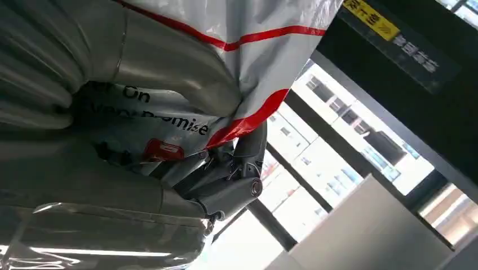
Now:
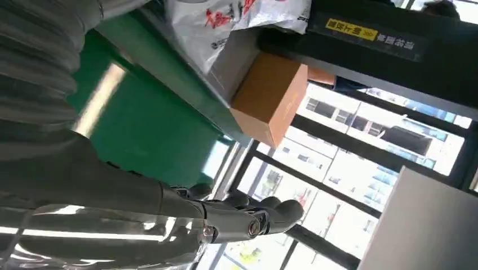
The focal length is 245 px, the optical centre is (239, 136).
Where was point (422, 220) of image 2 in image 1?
[365, 226]
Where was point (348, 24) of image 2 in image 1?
[365, 5]
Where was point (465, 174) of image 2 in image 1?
[420, 198]
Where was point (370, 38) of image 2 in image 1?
[385, 36]
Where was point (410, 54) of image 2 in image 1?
[426, 79]
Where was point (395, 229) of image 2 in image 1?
[338, 227]
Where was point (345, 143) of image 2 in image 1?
[326, 134]
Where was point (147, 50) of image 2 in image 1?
out of view
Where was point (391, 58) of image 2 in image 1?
[399, 75]
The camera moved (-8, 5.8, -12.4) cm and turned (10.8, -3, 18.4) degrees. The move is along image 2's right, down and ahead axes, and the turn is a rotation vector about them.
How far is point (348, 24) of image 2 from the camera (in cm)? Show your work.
In image 1: (365, 5)
Lens distortion: small
Without the rotation = (365, 5) rotated by (-10.8, 3, -18.4) degrees = (331, 25)
Disparity in x = 331 - 348 = -17 px
Pixels from centre = 331 - 239 = 92 px
Depth = (focal length · move right - pixels from centre · move ahead) / disparity = (245 · (-8) - 92 · (-12.4)) / (-17) = (-1960 - (-1140.8)) / (-17) = -819.2 / (-17) = 48.2 cm
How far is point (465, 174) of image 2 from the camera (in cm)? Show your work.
In image 1: (420, 198)
Lens distortion: small
Without the rotation = (420, 198) rotated by (-10.8, 3, -18.4) degrees = (469, 183)
Disparity in y = 183 - 174 = 9 px, too small to triangulate
Estimated depth ≈ 232.5 cm
